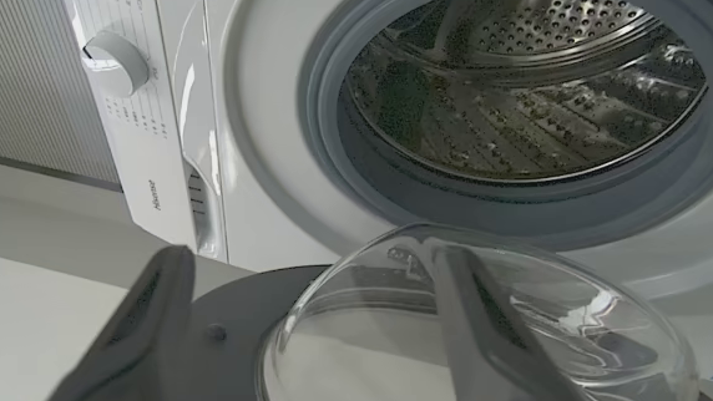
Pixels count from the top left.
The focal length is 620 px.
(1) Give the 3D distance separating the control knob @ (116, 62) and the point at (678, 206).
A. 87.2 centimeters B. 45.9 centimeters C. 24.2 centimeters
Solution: B
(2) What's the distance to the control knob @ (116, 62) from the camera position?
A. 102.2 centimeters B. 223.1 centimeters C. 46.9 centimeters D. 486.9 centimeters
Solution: C
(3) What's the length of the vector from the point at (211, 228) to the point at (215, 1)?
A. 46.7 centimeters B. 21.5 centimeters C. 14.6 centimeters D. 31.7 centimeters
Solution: D
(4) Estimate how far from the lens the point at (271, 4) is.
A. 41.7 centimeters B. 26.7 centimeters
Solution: A
